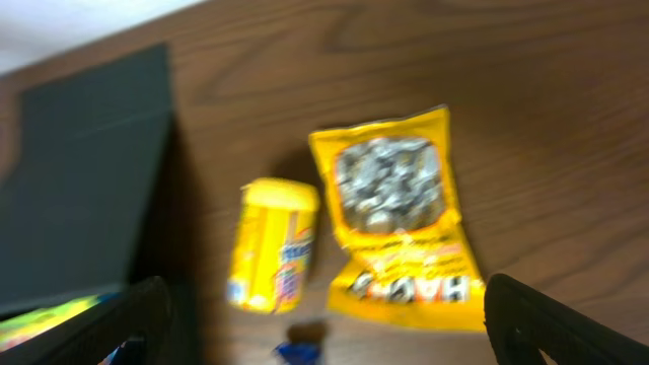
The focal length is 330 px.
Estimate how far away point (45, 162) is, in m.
0.34
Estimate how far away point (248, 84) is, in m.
0.32
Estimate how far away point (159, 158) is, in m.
0.29
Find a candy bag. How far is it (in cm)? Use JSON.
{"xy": [409, 284], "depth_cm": 23.3}
